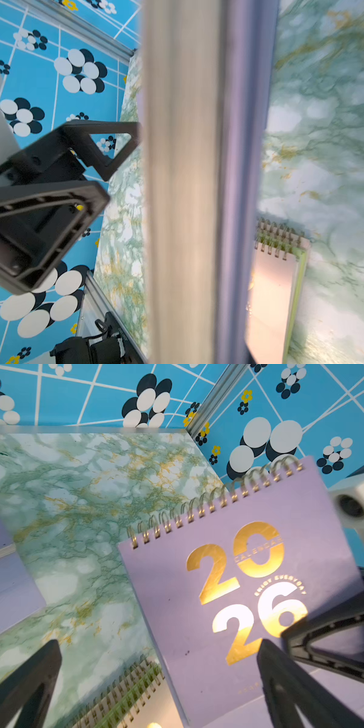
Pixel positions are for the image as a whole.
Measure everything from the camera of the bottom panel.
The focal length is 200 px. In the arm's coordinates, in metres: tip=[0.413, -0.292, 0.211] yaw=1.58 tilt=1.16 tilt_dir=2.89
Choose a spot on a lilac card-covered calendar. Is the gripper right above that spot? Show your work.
Lilac card-covered calendar: pixel (168, 600)
Spot straight below the gripper: (68, 674)
Offset right in the image ≈ 0.025 m
Offset up in the image ≈ 0.035 m
Image right, in the arm's axes = (cos(yaw), sin(yaw)) = (cos(1.58), sin(1.58)) = (-0.009, 1.000)
Image up, in the arm's axes = (-sin(yaw), cos(yaw)) = (-1.000, -0.009)
Move = offset right * image right + offset up * image up = 0.025 * (-0.009, 1.000) + 0.035 * (-1.000, -0.009) = (-0.035, 0.025) m
Target = tip + move = (0.413, -0.292) + (-0.035, 0.025) = (0.378, -0.267) m
Distance to move = sqrt((-0.035)^2 + 0.025^2) = 0.043 m
Lined up (within 0.02 m)? 0.043 >= 0.02, so no
